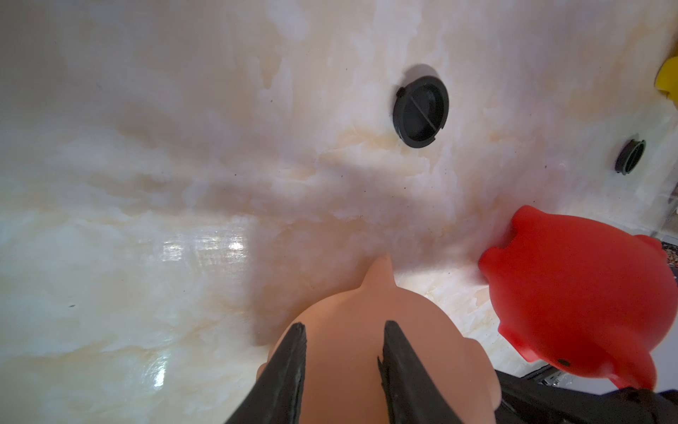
Checking the spot at pixel (x=345, y=259) against the spot at pixel (x=543, y=124), the farther from the camera turns out to be the spot at pixel (x=543, y=124).
The spot at pixel (x=202, y=279) lies at roughly 122 millimeters from the camera.
The camera sees the spot at pixel (x=222, y=210) at a depth of 113 millimeters.
The spot at pixel (x=617, y=300) appears at a camera distance of 149 millimeters.
